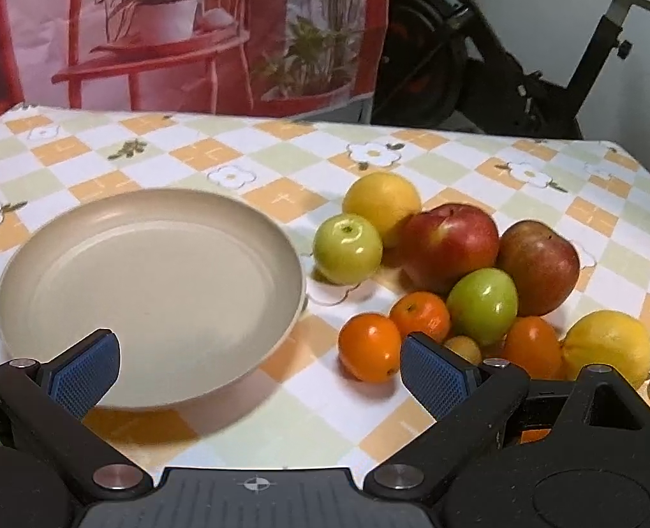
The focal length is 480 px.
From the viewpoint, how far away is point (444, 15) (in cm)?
121.5

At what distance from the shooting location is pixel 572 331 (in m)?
0.268

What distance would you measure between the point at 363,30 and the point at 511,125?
0.505 meters

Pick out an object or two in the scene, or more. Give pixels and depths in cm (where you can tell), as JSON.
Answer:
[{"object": "lemon", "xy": [606, 346], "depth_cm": 24.7}, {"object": "exercise bike", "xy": [544, 103]}, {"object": "empty beige plate", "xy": [153, 278], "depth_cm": 30.6}]

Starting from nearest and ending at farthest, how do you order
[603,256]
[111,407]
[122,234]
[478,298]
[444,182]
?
[111,407]
[478,298]
[122,234]
[603,256]
[444,182]

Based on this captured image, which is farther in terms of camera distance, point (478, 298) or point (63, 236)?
point (63, 236)

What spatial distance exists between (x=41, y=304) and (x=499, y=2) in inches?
62.38

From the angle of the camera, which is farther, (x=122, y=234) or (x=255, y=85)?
(x=255, y=85)

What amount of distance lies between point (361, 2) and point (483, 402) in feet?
4.288

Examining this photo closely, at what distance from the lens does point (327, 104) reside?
1289 millimetres

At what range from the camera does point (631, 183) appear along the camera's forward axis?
51.6 centimetres

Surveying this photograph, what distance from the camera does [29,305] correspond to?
0.864ft

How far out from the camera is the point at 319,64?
1182 mm

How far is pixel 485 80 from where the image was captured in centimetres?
125.7

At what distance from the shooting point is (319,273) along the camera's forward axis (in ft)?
1.109

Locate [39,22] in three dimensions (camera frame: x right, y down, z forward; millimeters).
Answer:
(-469, -404, 620)

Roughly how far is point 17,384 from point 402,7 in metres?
1.476

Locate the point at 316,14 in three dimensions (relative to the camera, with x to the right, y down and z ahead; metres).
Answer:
(-0.006, -0.620, 1.083)
